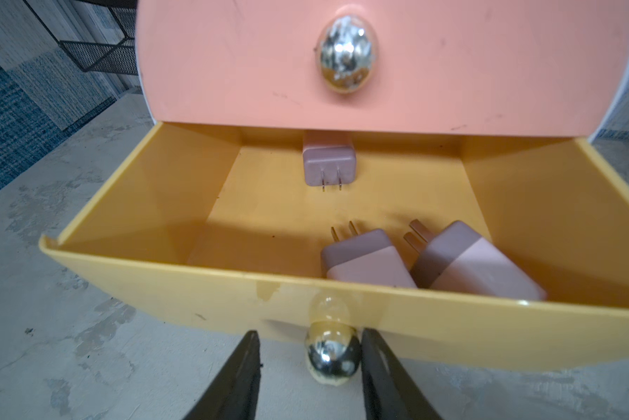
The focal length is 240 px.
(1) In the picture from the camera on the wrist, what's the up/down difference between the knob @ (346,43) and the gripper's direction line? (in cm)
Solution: 9.9 cm up
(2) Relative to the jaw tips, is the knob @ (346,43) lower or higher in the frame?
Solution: Higher
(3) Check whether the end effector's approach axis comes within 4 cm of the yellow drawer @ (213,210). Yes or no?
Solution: No
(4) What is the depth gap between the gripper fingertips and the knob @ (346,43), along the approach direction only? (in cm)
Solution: 3.2 cm
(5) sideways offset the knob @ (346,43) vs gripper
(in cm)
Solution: 1.1 cm right
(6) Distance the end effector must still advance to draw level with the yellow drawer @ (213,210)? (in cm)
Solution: 11.0 cm
